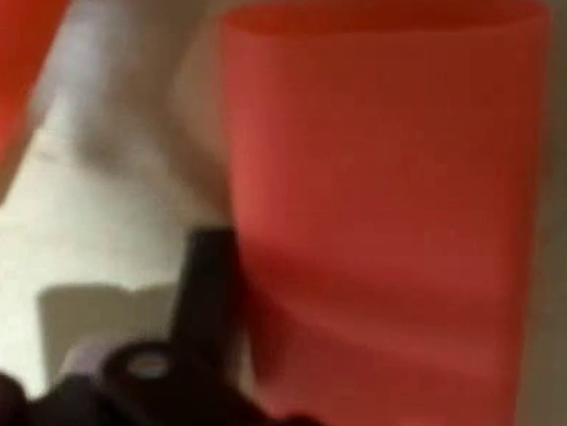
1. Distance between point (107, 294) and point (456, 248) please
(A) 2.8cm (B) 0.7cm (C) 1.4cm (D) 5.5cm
(D)
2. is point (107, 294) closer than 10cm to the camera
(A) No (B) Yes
(A)
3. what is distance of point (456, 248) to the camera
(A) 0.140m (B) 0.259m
(A)
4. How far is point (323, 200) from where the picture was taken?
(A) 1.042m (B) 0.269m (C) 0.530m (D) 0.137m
(D)
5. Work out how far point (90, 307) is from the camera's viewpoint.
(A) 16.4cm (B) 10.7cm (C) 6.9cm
(A)
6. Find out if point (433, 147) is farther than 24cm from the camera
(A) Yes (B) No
(B)
